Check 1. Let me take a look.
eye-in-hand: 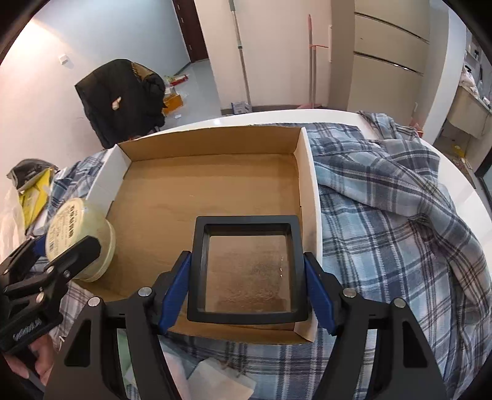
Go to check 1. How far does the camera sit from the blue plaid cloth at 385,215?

0.159 m.

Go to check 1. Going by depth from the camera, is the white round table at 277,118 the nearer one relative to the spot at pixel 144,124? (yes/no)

Yes.

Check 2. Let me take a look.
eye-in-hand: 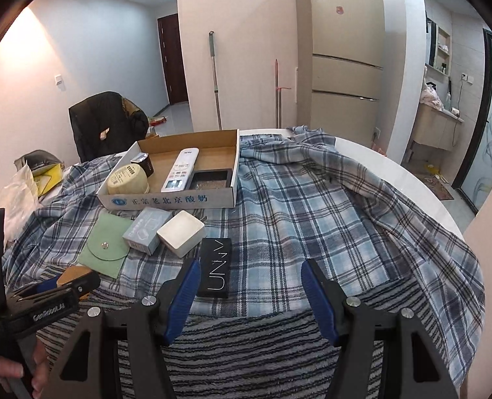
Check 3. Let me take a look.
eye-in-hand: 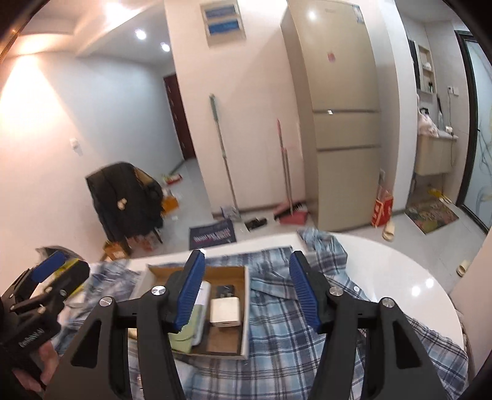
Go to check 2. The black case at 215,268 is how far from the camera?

0.198 m.

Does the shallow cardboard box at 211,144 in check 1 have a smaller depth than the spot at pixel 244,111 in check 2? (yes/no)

Yes.

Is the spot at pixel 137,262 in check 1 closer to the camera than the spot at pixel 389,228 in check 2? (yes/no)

Yes.

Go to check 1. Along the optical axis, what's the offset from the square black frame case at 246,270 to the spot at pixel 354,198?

0.067 m.

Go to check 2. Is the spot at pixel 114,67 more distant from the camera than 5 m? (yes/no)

No.

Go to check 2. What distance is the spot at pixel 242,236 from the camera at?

0.245 m.

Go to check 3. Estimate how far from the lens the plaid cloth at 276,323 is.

0.282 m.

